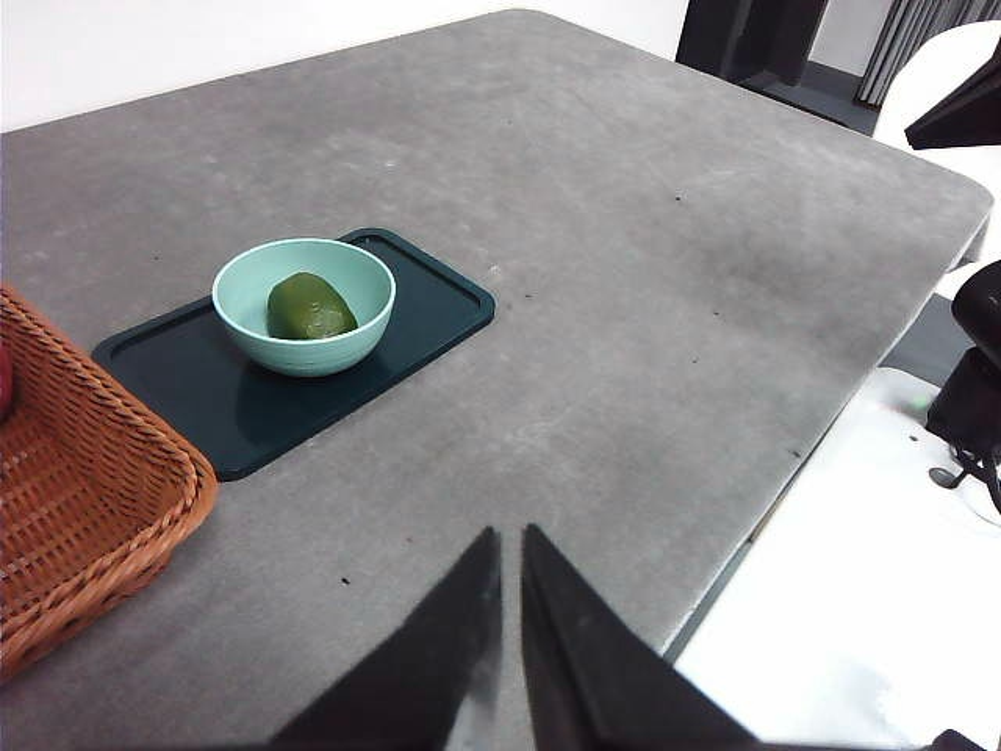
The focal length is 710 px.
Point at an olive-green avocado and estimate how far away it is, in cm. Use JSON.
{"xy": [312, 307], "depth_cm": 49.4}
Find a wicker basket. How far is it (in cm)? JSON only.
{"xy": [78, 501], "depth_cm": 40.4}
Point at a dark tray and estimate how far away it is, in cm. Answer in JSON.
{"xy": [204, 391], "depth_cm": 48.8}
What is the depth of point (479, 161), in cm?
78.3
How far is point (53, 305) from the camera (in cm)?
53.9
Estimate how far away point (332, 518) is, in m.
0.426
